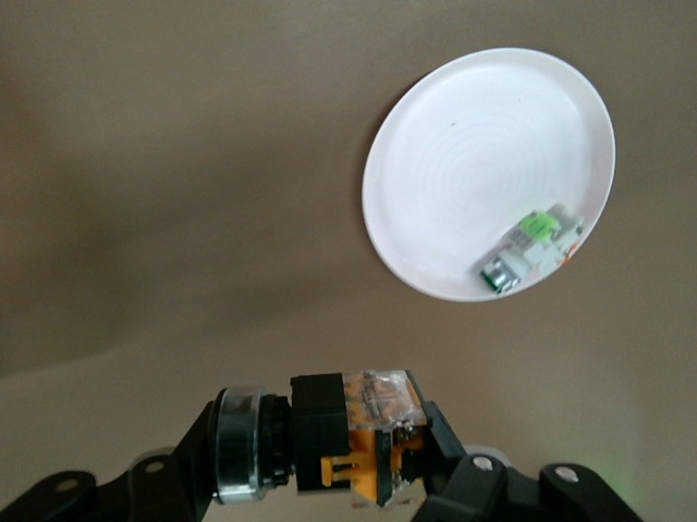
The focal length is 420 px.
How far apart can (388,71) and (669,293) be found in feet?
1.05

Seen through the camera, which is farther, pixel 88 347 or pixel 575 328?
pixel 575 328

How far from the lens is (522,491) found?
10.4 centimetres

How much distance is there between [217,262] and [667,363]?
440 millimetres

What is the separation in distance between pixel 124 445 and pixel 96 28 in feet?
1.19

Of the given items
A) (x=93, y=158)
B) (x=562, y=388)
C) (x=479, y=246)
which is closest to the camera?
(x=93, y=158)

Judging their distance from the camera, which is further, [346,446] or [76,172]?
[76,172]

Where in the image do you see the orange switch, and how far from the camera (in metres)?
(340, 433), 0.121 metres

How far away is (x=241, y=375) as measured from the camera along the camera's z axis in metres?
0.38

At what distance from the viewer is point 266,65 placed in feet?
0.91

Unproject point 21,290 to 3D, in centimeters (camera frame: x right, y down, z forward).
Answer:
(-26.1, 2.2, 33.0)

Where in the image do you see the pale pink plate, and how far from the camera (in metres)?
(457, 163), 0.311 metres

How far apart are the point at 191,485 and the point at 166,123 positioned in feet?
0.81

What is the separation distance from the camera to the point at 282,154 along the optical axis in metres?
0.30

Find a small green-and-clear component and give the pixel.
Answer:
(529, 248)

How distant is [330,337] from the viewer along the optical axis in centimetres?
37.2

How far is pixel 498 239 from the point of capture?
339 mm

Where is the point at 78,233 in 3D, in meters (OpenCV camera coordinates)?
(-0.204, -0.022, 0.314)

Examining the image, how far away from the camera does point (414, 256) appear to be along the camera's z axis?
337 millimetres

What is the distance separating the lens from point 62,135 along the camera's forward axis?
284mm
